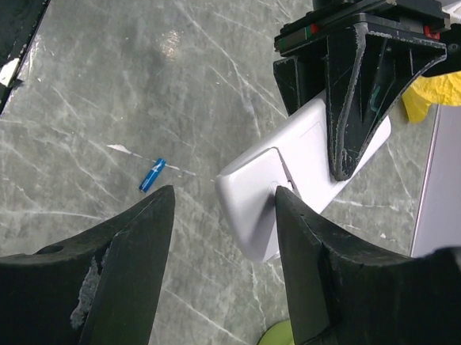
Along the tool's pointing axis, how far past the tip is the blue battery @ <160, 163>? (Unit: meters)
0.147 m
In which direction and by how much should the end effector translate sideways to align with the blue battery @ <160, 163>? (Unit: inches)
left: 3.2 in
